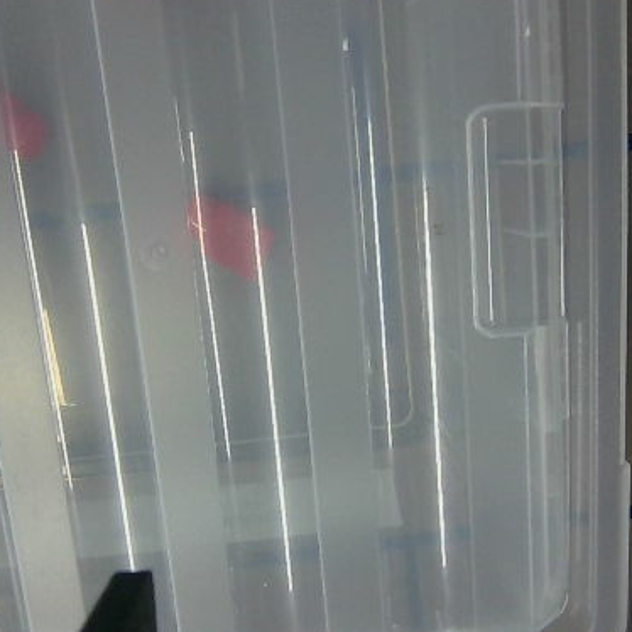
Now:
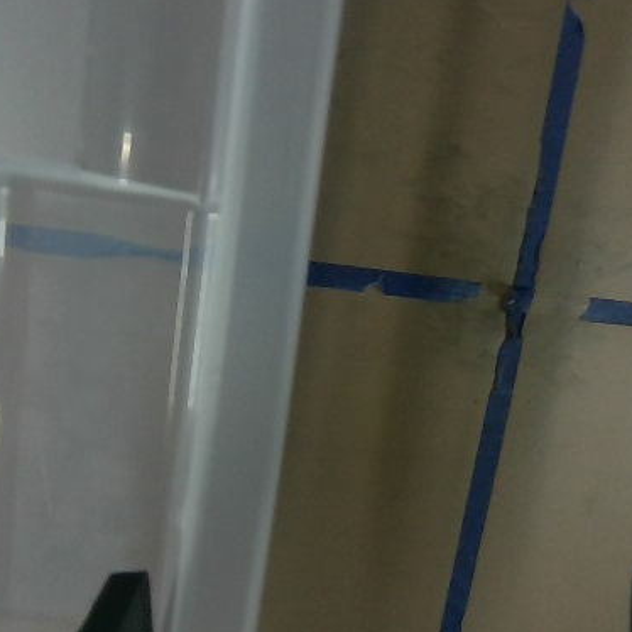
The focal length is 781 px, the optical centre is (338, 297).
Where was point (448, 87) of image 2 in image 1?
out of view
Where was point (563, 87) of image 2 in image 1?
out of view
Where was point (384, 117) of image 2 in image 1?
out of view
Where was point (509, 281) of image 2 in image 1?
out of view
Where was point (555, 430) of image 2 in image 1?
out of view
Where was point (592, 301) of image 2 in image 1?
out of view
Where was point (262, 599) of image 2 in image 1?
out of view
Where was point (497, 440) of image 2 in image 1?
out of view
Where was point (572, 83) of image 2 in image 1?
out of view
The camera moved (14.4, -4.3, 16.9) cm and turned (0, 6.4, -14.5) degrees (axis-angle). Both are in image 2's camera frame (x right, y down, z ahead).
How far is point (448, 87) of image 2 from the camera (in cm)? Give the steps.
Match in image 1: out of view, so can't triangulate
Estimated depth ≈ 29.8 cm
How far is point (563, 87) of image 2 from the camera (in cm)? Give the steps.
Match in image 1: out of view, so can't triangulate
Estimated depth ≈ 30.2 cm
